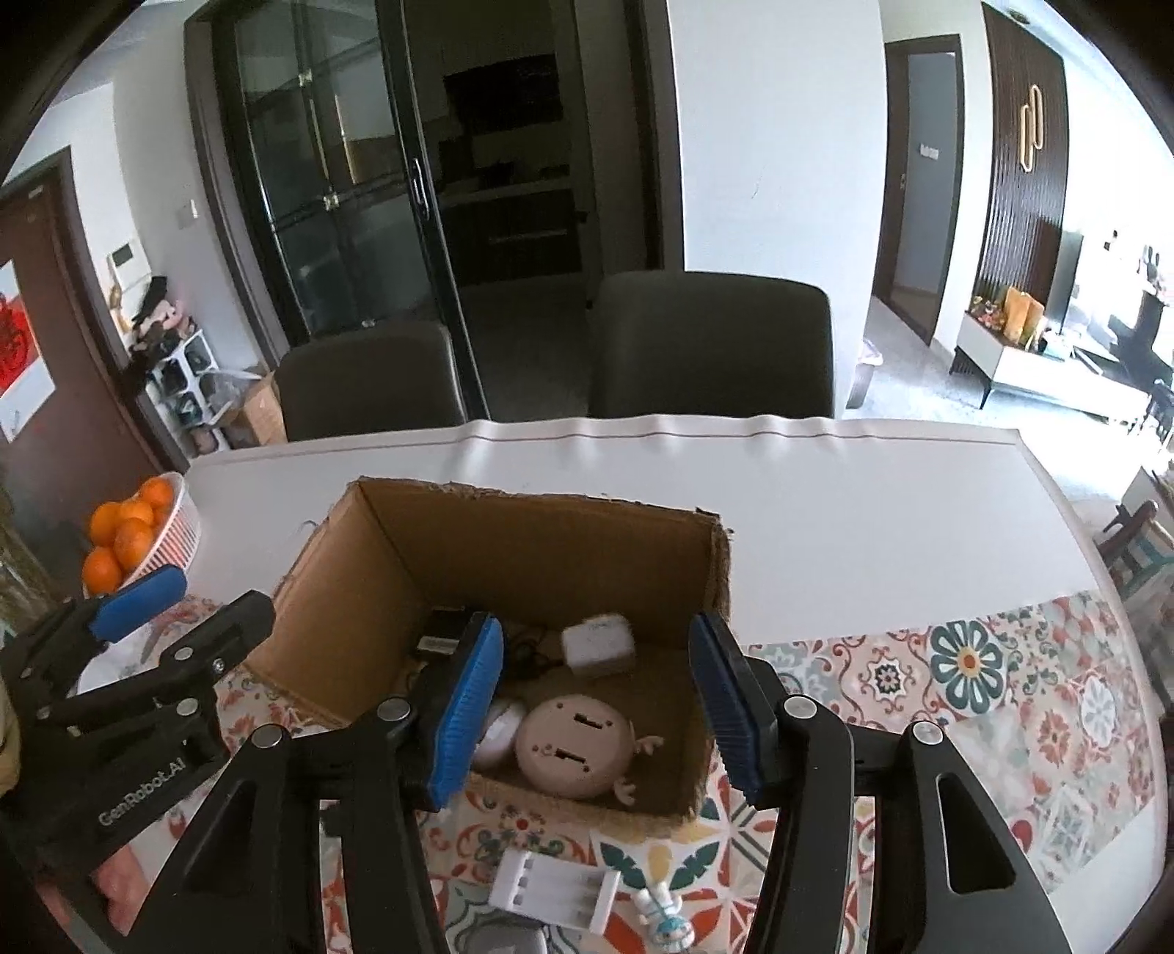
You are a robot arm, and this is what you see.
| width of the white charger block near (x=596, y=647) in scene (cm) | 4.8 |
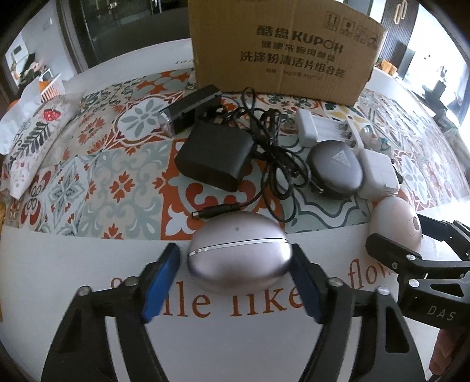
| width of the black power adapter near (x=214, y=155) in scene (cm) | 5.2 |
